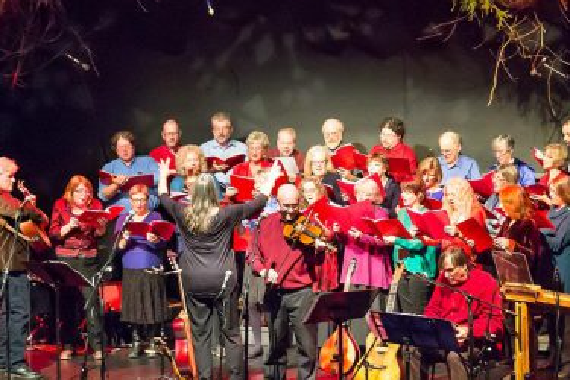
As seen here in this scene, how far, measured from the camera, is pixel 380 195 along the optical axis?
10286 mm

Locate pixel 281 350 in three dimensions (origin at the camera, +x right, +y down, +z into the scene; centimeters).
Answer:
(-2, 114, 915)

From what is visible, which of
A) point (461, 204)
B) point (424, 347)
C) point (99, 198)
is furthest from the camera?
point (99, 198)

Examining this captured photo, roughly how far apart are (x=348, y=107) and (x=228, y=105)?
1.24 m

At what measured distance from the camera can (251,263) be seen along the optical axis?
929 cm

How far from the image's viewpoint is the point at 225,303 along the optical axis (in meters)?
9.14

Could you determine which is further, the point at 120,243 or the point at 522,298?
the point at 120,243

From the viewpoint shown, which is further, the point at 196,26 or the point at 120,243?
the point at 196,26

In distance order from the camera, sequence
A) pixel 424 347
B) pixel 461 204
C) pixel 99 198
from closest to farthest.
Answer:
pixel 424 347
pixel 461 204
pixel 99 198

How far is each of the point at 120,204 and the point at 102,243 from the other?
1.49 ft

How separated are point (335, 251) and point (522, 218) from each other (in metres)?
1.53

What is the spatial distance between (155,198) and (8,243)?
1.75 m

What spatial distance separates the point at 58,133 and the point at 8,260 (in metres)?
3.35

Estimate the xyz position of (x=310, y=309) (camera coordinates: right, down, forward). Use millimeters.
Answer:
(164, 762, 8212)

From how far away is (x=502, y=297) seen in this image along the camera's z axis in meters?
8.79

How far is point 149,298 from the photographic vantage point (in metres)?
10.9

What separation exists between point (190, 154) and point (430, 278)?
2.17m

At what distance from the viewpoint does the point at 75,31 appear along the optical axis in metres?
13.2

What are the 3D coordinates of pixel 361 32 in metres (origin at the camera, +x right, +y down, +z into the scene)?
(0.77, -1.59, 12.99)

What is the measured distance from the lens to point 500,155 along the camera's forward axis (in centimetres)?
1155

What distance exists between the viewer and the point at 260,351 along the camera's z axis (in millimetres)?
11219

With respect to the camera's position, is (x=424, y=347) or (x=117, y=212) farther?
(x=117, y=212)

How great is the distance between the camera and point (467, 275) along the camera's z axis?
911cm
